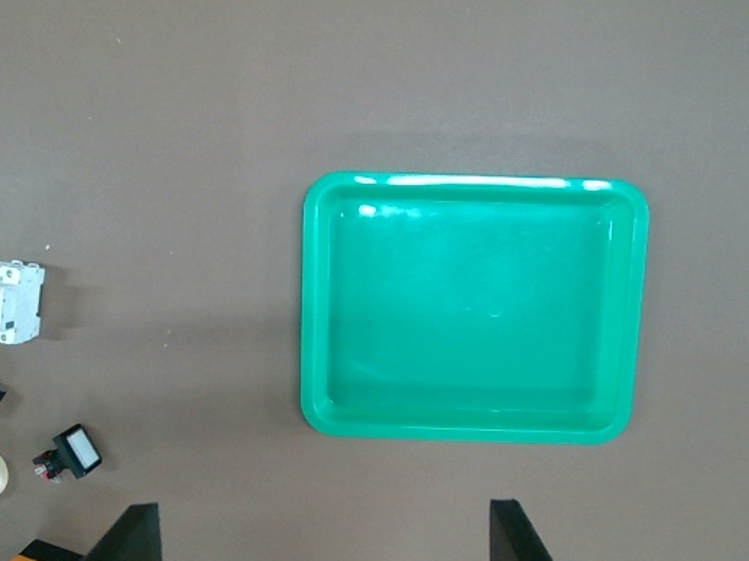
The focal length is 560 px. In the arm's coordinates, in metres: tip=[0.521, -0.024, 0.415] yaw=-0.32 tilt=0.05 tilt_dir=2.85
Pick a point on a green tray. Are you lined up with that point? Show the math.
Green tray: at (472, 313)
Where the gripper would land: (366, 317)
Offset right in the picture ≈ 0.109 m
Offset up in the picture ≈ 0.004 m
Picture right, in the arm's axes = (cos(yaw), sin(yaw)) = (cos(-0.32), sin(-0.32)) = (0.949, -0.315)
Picture up, in the arm's axes = (-sin(yaw), cos(yaw)) = (0.315, 0.949)
Move = offset right × picture right + offset up × picture up = 0.109 × (0.949, -0.315) + 0.004 × (0.315, 0.949) = (0.105, -0.031) m
Target = tip + move = (0.521, -0.024) + (0.105, -0.031) = (0.626, -0.055) m
Distance to move = √(0.105² + (-0.031)²) = 0.109 m
Lined up (within 0.02 m)? 0.109 ≥ 0.02, so no
